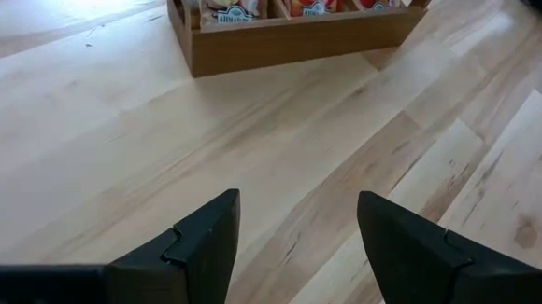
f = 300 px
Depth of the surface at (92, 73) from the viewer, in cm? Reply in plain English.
From where the picture was taken, the surface at (92, 73) is about 23.7 centimeters away.
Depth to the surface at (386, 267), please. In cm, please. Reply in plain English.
The range from the camera to the surface at (386, 267) is 8.4 centimeters.
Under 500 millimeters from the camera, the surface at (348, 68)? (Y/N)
Y.
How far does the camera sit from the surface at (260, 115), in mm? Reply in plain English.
Along the camera's viewing axis, the surface at (260, 115) is 253 millimeters out.
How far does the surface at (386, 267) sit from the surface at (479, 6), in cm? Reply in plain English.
The real-world distance between the surface at (479, 6) and the surface at (386, 267) is approximately 50.5 centimeters.
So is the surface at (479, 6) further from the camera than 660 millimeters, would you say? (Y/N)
N.
